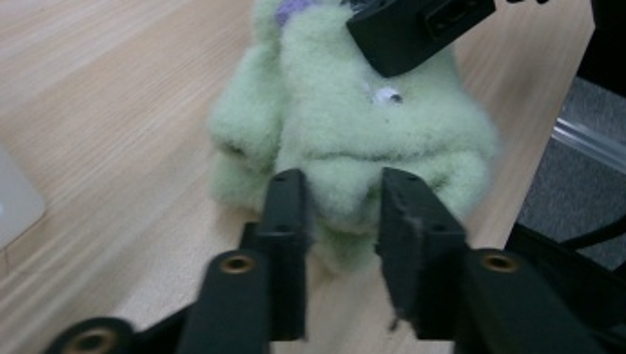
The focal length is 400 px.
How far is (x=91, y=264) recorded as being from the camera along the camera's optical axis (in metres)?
0.13

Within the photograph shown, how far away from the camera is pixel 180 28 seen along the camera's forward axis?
196 millimetres

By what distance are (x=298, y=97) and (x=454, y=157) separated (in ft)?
0.17

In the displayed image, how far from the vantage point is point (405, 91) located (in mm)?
123

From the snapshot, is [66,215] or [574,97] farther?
[574,97]

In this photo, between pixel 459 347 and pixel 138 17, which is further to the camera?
pixel 138 17

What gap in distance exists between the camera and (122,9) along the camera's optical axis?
0.20 m

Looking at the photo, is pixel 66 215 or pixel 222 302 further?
pixel 66 215

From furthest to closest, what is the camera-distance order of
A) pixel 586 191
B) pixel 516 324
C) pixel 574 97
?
pixel 574 97, pixel 586 191, pixel 516 324

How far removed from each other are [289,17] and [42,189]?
107mm

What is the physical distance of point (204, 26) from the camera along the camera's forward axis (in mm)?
199

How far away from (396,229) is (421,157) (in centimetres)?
4.3

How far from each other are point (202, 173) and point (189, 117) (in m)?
0.03

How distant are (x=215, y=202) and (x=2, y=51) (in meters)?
0.12

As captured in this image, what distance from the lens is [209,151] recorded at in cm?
15.9

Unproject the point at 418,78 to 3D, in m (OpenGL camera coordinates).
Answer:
(0.033, 0.031, -0.125)

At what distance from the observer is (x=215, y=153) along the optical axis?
0.521 ft

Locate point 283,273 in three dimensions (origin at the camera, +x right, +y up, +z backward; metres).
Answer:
(-0.005, -0.018, -0.074)

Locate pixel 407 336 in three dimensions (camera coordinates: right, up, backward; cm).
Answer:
(3.1, -5.2, -12.9)

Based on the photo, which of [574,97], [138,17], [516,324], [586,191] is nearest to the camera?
[516,324]

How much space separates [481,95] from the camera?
0.20 metres

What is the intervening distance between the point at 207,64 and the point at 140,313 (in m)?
0.11

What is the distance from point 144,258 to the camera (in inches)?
5.21
